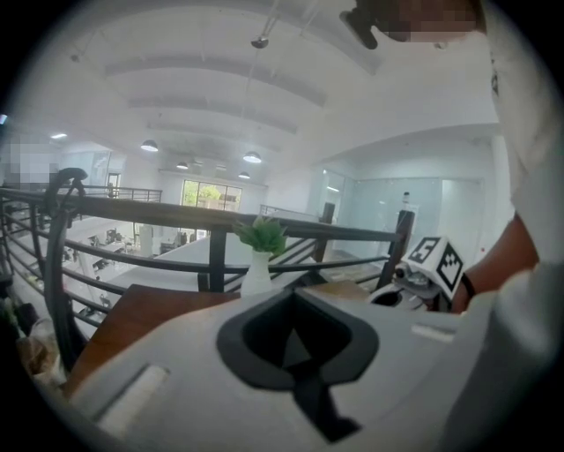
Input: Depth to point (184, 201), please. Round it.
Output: 484 centimetres
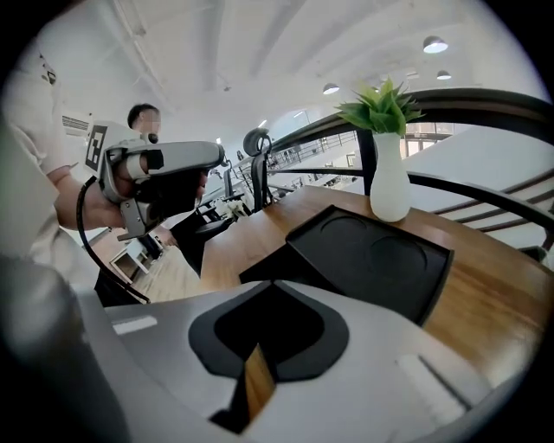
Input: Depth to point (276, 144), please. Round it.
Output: 88 centimetres
